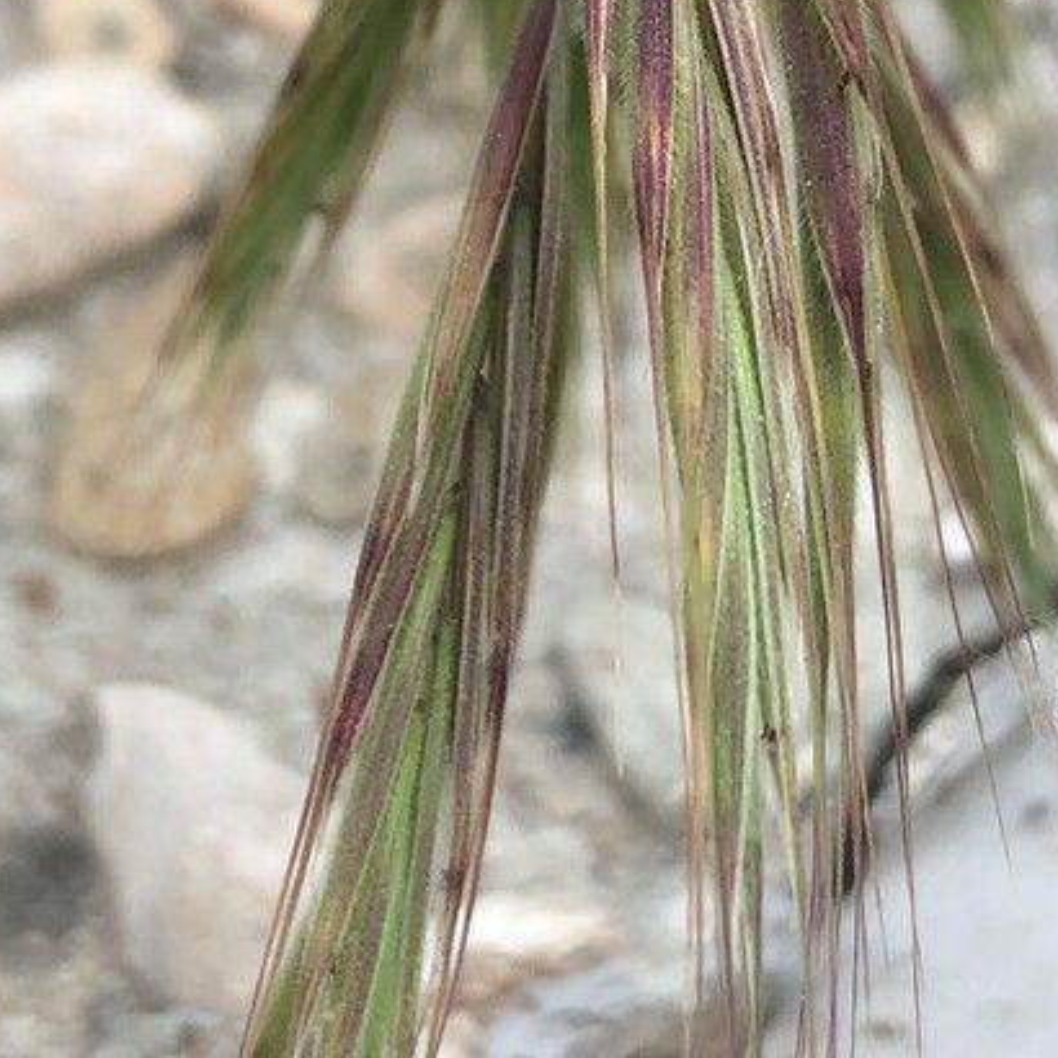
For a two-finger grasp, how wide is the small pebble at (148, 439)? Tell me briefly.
The true width of the small pebble at (148, 439) is 1.5 centimetres.
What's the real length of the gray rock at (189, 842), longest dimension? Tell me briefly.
The longest side of the gray rock at (189, 842) is approximately 2.3 centimetres.
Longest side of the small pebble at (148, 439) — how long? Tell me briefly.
Along its longest axis, the small pebble at (148, 439) measures 2.2 centimetres.
